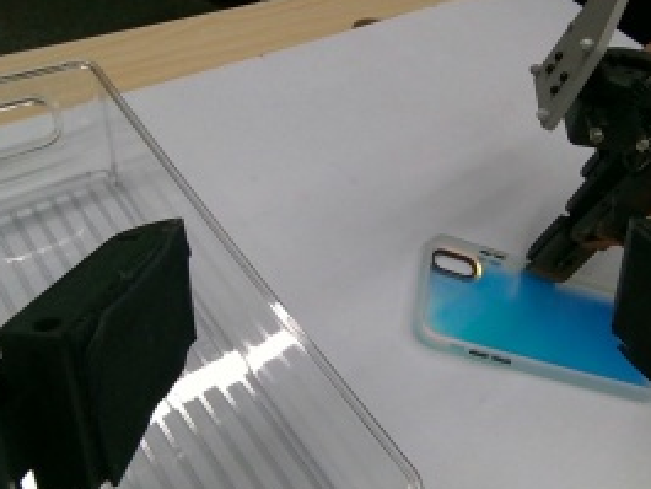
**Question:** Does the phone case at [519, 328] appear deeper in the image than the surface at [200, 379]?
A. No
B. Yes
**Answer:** B. Yes

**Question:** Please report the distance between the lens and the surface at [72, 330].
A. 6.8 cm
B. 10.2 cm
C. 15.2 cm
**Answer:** A. 6.8 cm

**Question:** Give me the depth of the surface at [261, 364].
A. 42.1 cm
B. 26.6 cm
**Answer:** B. 26.6 cm

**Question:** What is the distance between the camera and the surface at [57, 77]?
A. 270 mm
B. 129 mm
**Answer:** A. 270 mm

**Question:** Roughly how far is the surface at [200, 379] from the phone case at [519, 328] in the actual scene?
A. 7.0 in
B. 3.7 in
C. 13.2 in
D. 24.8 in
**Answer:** A. 7.0 in

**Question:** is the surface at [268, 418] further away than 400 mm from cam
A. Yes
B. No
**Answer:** B. No

